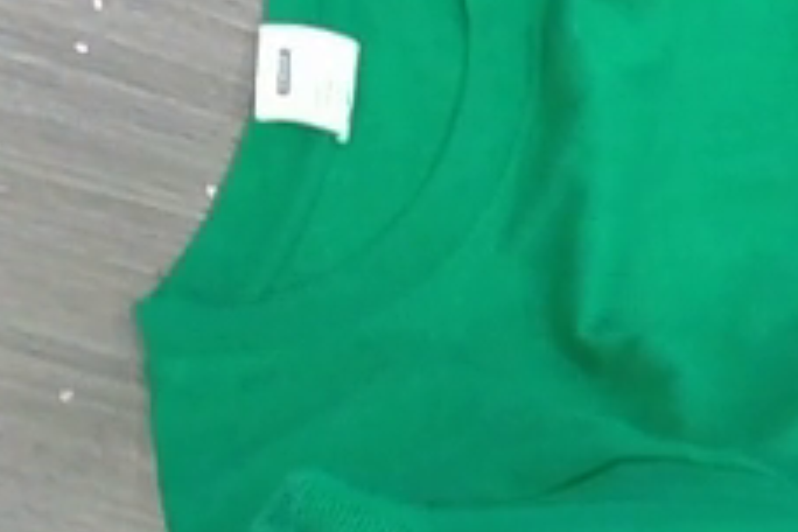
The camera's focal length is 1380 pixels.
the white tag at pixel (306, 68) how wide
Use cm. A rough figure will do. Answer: Maybe 3 centimetres.
